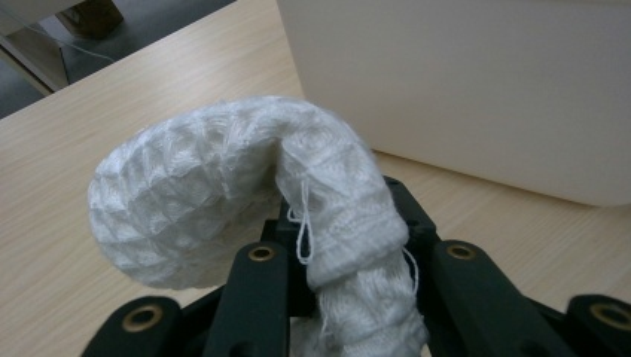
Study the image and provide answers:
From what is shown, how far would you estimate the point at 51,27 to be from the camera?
67.39 inches

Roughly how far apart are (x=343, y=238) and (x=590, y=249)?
225 millimetres

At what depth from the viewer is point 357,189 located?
2.89 inches

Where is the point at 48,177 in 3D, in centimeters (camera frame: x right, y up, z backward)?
(-26.7, 0.1, -31.9)

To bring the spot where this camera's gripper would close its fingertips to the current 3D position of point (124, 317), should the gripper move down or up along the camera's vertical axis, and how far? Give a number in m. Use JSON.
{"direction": "down", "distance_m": 0.018}

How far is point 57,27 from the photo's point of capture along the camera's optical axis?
171.5 centimetres

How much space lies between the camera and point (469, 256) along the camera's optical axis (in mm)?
71

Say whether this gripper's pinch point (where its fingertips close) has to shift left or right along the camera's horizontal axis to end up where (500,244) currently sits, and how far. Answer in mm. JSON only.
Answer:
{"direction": "right", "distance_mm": 116}

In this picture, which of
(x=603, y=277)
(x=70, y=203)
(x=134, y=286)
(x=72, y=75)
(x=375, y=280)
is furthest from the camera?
(x=72, y=75)

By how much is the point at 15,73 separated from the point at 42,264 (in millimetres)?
1834

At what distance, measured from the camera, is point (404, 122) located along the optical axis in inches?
8.75

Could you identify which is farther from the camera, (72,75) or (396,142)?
(72,75)

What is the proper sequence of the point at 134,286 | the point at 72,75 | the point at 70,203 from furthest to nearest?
the point at 72,75
the point at 70,203
the point at 134,286

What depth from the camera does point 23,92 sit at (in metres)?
1.459

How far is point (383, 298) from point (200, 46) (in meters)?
0.413

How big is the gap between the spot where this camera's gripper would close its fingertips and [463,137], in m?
0.134

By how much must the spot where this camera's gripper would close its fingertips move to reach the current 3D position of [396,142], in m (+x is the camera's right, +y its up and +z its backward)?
(0.052, 0.035, -0.131)

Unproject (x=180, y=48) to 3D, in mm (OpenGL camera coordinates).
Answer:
(-169, 163, -402)

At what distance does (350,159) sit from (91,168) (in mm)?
331

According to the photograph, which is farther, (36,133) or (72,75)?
(72,75)

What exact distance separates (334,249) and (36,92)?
1.901 meters

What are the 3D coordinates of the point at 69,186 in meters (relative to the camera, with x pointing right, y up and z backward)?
(-0.237, -0.008, -0.309)

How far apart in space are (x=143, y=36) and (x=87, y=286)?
1.739 meters

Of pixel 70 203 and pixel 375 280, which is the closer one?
pixel 375 280

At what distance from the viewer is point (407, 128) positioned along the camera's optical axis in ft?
0.743

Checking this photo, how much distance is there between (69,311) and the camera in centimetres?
24.1

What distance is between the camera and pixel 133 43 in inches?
63.36
